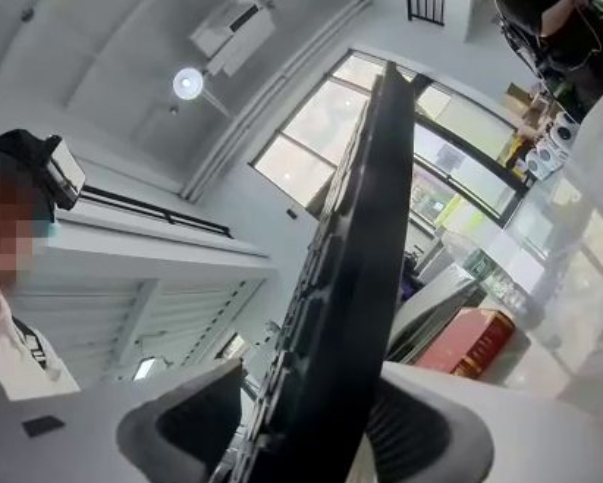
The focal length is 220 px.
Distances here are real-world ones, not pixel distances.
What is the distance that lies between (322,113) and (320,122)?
23.9 centimetres

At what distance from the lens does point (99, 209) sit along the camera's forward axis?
157.4 cm

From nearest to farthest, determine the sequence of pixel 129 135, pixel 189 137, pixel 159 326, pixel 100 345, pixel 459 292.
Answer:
pixel 459 292 < pixel 100 345 < pixel 159 326 < pixel 129 135 < pixel 189 137

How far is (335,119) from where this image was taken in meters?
4.243

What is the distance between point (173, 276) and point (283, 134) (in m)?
3.828

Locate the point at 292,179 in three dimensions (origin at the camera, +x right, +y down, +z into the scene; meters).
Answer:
(-0.171, -1.219, 4.329)

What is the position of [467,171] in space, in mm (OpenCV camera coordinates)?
(2709, -1188, 3115)

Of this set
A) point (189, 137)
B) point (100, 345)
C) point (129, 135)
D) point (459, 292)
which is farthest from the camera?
point (189, 137)

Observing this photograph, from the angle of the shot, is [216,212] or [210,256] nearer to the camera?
[210,256]

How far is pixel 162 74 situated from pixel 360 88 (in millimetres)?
4008

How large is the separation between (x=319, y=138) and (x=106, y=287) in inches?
167.64

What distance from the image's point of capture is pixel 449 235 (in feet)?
1.631

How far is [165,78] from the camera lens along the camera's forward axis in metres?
3.503

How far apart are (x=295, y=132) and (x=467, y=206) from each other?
141.02 inches

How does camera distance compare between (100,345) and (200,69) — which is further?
(200,69)

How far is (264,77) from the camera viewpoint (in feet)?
14.798

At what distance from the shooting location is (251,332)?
3.898 metres

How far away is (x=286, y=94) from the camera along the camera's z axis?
4469 mm

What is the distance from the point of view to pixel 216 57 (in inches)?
134.56

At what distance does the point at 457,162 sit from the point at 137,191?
5.456m

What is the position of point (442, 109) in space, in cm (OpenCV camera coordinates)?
(257.3, -245.5, 340.9)

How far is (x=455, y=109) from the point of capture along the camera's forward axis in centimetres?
330.9

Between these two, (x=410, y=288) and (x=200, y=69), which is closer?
(x=410, y=288)
